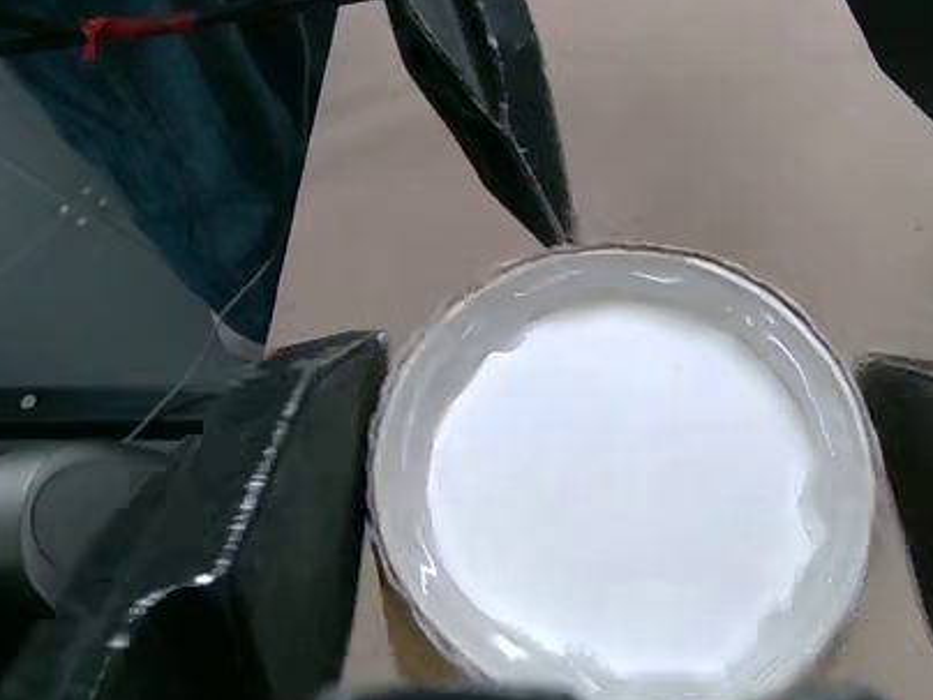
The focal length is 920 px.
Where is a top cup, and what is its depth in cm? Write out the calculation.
Location: (622, 472)
Edges: (373, 459), (873, 515)
Span in the image = √((873 − 373)² + (515 − 459)²) = 503 px
True span ≈ 4.9 cm
Depth = focal length × true span ÷ span in the image = 920 × 4.9 ÷ 503 = 9.0 cm
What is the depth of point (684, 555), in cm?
8.8
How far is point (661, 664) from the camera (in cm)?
8.2
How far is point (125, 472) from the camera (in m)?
0.414
